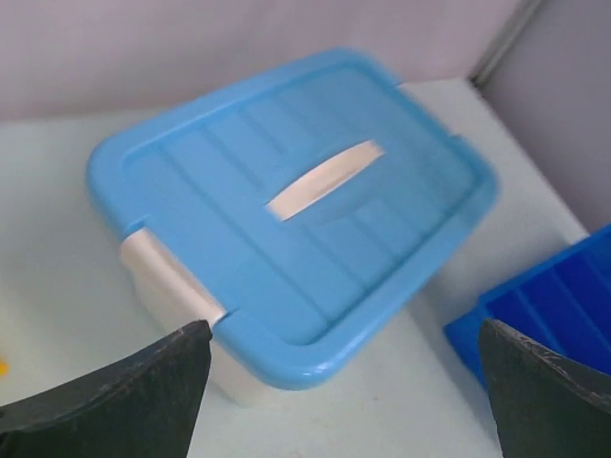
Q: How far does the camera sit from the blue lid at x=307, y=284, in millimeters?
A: 332 millimeters
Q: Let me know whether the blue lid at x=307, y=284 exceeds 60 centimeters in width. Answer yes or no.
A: no
